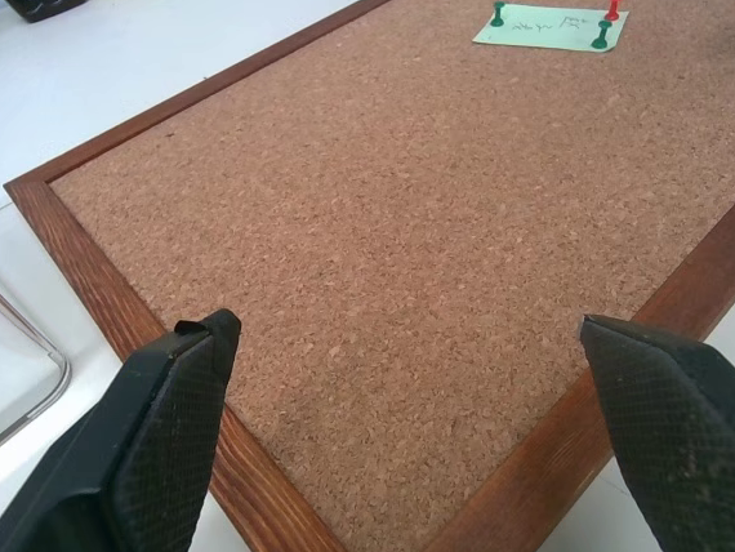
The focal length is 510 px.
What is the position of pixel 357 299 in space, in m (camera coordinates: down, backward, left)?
(0.008, -0.160, 0.003)

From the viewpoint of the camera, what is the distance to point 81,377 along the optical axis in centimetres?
20.1

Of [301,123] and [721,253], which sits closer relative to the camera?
[721,253]

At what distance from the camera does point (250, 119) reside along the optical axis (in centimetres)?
26.2

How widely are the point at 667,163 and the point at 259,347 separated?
162 millimetres

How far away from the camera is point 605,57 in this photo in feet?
0.833

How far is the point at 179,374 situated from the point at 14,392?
0.576ft

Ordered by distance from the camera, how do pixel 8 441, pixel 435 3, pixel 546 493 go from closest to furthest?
pixel 546 493 → pixel 8 441 → pixel 435 3

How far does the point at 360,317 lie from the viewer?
0.155 m

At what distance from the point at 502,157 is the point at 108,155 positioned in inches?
8.08

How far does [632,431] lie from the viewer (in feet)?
0.276

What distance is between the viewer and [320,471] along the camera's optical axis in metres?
0.129

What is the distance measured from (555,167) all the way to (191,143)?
17.8 centimetres

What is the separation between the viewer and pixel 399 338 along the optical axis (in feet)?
0.504

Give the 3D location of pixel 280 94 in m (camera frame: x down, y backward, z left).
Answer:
(-0.097, -0.275, 0.047)

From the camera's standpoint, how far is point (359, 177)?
206mm

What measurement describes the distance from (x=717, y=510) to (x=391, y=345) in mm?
98

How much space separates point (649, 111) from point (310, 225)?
0.496 ft

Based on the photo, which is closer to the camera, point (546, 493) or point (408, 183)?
point (546, 493)

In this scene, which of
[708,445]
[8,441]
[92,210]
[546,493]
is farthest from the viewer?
[92,210]

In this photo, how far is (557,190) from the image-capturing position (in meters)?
0.189

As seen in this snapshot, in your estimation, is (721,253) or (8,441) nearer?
(721,253)

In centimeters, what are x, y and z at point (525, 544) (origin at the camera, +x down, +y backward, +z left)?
(5.5, -10.2, -3.2)
